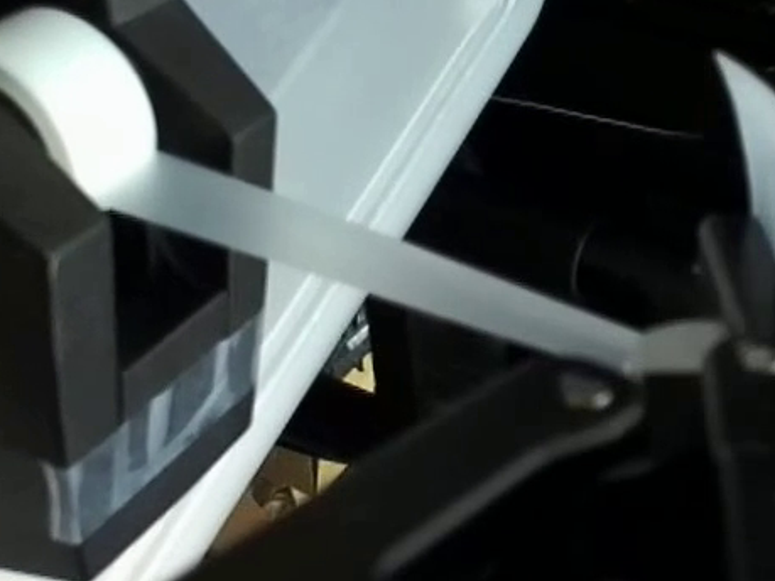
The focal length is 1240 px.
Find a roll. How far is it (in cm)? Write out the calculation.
Position in the image: (58, 70)
Edge pixels: (10, 17), (142, 169)
Apparent size = sqrt((142 - 10)^2 + (169 - 17)^2) = 201 px
Physical size ≈ 3.3 cm
Depth = focal length * physical size / apparent size = 1240 * 3.3 / 201 = 20.4 cm
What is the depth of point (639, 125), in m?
0.800
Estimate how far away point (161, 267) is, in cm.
22.7
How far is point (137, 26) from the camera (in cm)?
22.1
